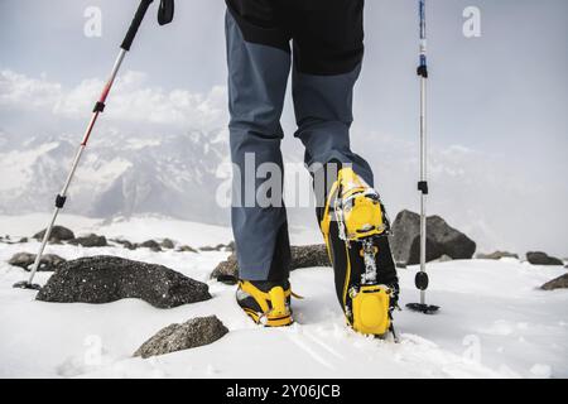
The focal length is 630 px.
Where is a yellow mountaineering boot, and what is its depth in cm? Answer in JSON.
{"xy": [360, 254], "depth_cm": 112.9}
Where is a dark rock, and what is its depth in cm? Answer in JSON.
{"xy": [120, 283], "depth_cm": 157.2}
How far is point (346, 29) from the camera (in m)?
1.265
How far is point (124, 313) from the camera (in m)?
1.472
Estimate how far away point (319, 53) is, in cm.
128.3
